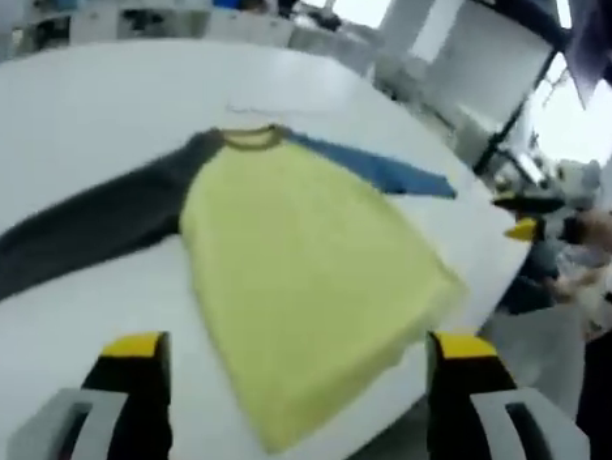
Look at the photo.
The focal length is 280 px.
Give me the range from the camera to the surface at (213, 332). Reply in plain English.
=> Seen from the camera, the surface at (213, 332) lies at a depth of 0.236 meters.
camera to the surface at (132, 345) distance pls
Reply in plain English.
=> From where the picture was taken, the surface at (132, 345) is about 0.085 meters away.
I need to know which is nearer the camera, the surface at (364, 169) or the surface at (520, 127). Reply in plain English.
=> Depth-wise, of the surface at (364, 169) and the surface at (520, 127), the nearer is the surface at (364, 169).
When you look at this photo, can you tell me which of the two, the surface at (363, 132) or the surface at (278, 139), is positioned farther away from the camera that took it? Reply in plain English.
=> Of the surface at (363, 132) and the surface at (278, 139), the one farther from the camera is the surface at (363, 132).
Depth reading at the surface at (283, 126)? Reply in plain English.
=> Seen from the camera, the surface at (283, 126) lies at a depth of 0.527 meters.
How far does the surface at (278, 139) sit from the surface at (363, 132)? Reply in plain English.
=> The real-world distance between the surface at (363, 132) and the surface at (278, 139) is approximately 0.271 meters.
